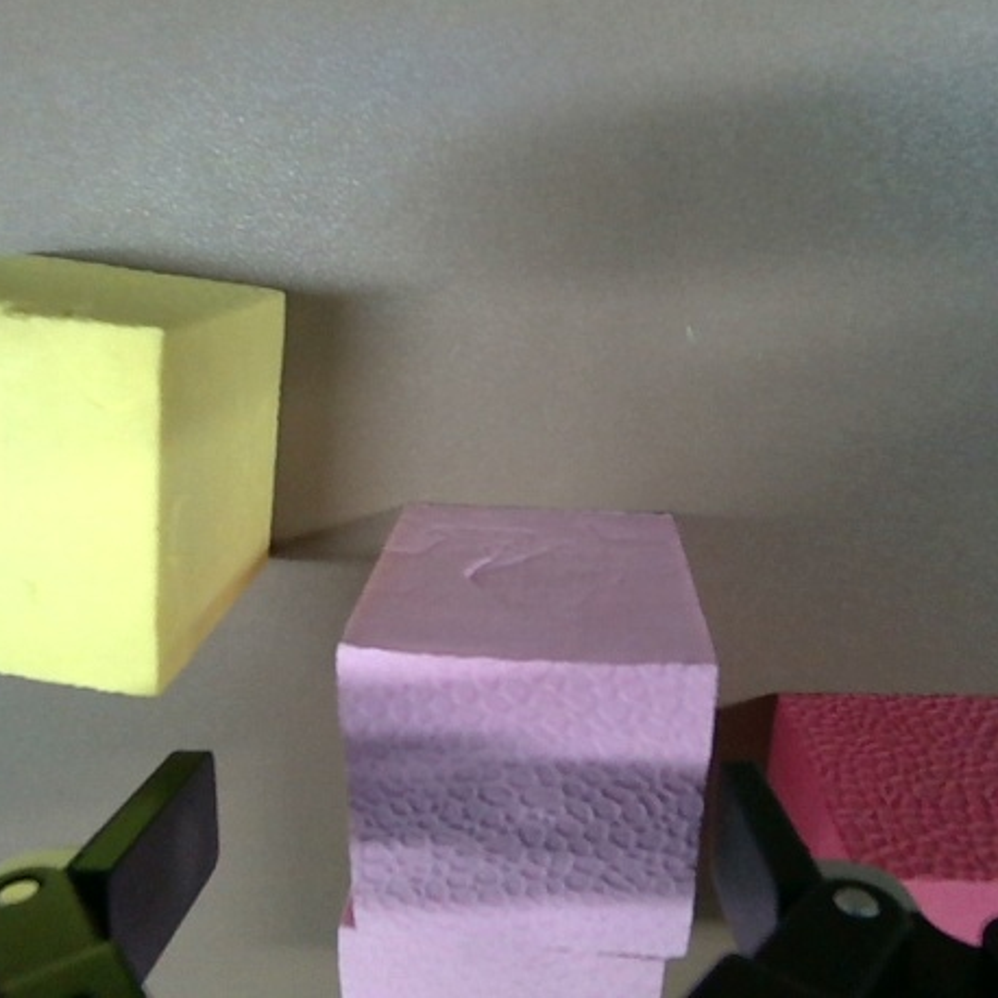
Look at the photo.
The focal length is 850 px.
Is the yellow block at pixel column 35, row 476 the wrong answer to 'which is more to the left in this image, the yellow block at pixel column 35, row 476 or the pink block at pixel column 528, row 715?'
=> no
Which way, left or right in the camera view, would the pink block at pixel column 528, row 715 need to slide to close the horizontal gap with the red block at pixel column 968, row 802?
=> right
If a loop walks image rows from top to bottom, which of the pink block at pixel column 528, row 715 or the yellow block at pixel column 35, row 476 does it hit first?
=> the yellow block
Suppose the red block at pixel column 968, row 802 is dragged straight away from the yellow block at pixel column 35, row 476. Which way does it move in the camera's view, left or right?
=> right
